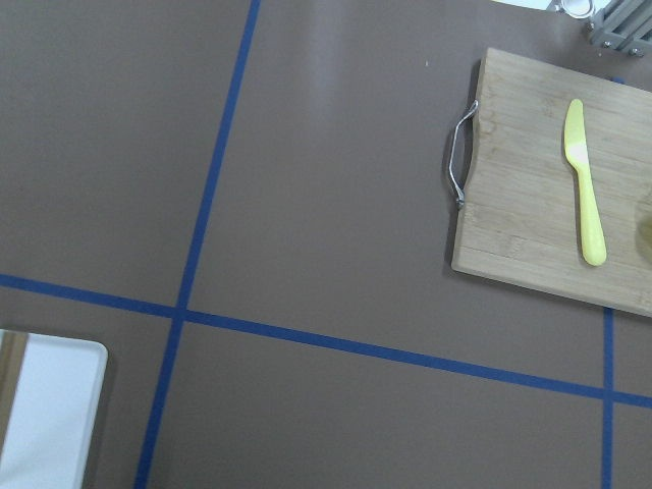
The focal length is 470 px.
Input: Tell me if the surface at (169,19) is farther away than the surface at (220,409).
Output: yes
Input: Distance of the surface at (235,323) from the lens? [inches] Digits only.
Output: 16.5
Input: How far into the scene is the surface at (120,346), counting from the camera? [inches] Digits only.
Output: 15.9
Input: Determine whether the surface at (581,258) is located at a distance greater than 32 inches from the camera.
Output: no
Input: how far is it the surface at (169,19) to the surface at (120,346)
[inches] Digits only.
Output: 12.8
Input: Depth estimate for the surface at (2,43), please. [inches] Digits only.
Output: 17.9
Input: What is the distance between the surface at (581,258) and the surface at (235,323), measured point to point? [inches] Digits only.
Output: 13.0
